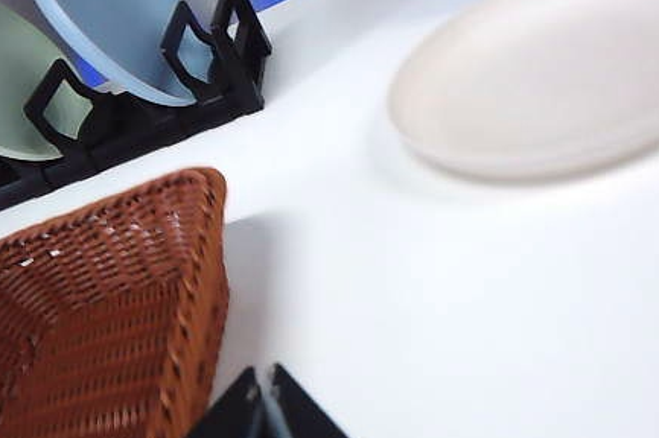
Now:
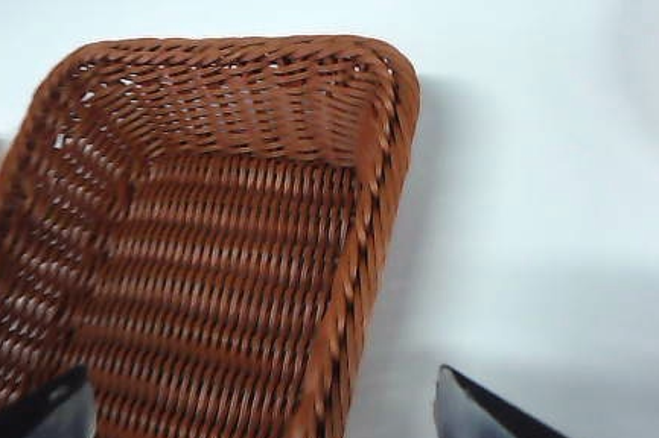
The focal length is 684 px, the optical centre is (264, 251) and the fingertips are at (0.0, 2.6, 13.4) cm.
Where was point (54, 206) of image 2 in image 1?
out of view
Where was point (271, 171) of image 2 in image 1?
[144, 293]
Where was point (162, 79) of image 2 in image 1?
[51, 250]
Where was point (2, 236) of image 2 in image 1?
out of view
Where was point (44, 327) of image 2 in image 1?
out of view
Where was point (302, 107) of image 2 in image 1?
[155, 233]
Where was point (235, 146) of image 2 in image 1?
[114, 288]
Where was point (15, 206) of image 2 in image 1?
out of view
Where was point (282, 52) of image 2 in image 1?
[132, 193]
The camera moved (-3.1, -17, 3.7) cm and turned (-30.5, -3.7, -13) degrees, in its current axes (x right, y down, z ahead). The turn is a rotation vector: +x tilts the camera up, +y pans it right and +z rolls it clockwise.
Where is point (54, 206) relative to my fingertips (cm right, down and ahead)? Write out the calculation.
Match in image 1: out of view, so can't triangulate
Depth by eye ≈ 35.9 cm
Right of the camera = (x − centre x) × depth / focal length = (54 − 264) × 35.9 / 684 = -11.0 cm
Down from the camera = (y − centre y) × depth / focal length = (206 − 251) × 35.9 / 684 = -2.4 cm
From the fingertips = (right, down, depth) − fingertips = (-11.0, -2.4, 35.9) − (0.0, 2.6, 13.4) = (-11.0, -5.0, 22.5) cm
Between the fingers? no
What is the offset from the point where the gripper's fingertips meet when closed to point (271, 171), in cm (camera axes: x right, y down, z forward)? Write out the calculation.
Match in image 1: (144, 293)
Lens distortion: small
Without the rotation = (144, 293) rotated by (30.5, 3.7, 13) degrees = (216, -121)
Shift in y = -121 − 171 = -292 px
Pixels from centre = -121 − 251 = -372 px
Depth = (focal length × move down − pixels from centre × move ahead) / shift = (684 × (-17) − (-372) × 3.7) / (-292) = (-11628 − (-1376.4)) / (-292) = -10251.6 / (-292) = 35.1 cm
Right of the camera = (x − centre x) × depth / focal length = (271 − 264) × 35.1 / 684 = 0.4 cm
Down from the camera = (y − centre y) × depth / focal length = (171 − 251) × 35.1 / 684 = -4.1 cm
From the fingertips = (right, down, depth) − fingertips = (0.4, -4.1, 35.1) − (0.0, 2.6, 13.4) = (0.4, -6.7, 21.7) cm
Between the fingers? no
